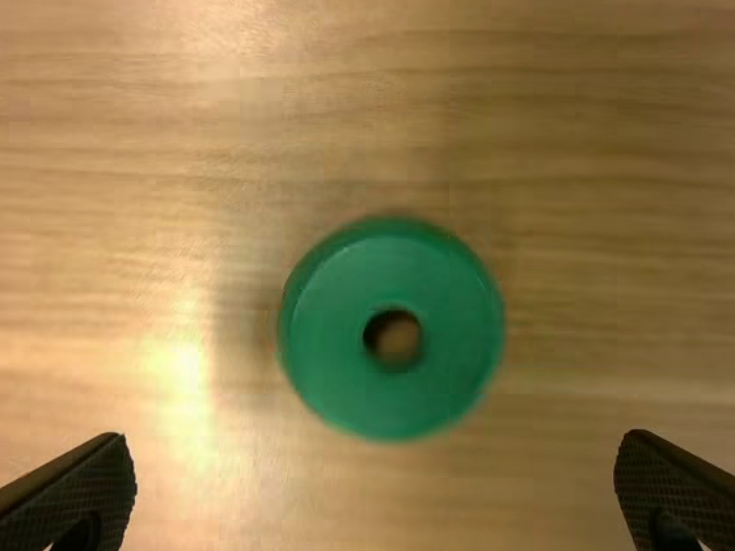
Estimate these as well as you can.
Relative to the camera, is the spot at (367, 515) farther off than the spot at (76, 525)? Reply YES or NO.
YES
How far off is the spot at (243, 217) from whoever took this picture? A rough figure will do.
Approximately 5 in.
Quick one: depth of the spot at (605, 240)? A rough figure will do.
Depth: 5 in.
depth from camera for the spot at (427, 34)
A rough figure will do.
Depth: 5 in.
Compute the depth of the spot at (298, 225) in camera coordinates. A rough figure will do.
I'd estimate 5 in.
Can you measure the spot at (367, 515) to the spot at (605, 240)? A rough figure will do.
About 4 in, straight-line.
